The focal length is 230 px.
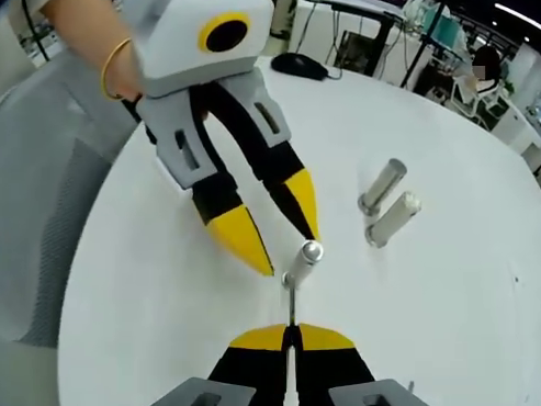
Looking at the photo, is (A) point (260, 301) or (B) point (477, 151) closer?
(A) point (260, 301)

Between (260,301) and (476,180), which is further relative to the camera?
(476,180)

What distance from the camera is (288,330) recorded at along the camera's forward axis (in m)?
0.10

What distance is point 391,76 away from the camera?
1596 millimetres

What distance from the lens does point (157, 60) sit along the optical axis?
89 mm

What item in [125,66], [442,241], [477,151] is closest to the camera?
[125,66]

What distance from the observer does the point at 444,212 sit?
0.806ft

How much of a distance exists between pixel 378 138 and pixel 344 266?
21.4 centimetres

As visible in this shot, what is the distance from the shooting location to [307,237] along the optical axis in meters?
0.16

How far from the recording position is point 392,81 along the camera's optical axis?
5.336 ft

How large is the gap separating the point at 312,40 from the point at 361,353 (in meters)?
2.06

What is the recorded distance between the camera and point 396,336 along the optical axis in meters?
0.16

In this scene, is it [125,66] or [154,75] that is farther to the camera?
[125,66]

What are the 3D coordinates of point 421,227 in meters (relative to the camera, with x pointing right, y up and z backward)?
(0.173, -0.025, -0.226)

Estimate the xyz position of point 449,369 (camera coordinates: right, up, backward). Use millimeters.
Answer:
(176, -160, -133)

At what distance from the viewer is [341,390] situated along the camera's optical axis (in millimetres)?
48

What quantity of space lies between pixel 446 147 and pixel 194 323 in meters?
0.48

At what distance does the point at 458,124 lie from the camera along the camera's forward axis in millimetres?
431

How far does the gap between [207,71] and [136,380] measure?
8.69 inches

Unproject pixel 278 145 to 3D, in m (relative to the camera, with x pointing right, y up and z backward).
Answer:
(0.005, 0.037, -0.147)

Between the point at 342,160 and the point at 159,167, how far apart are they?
212 mm

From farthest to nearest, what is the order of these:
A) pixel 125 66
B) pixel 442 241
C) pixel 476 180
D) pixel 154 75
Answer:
pixel 476 180, pixel 442 241, pixel 125 66, pixel 154 75

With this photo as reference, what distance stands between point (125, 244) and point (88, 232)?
54mm
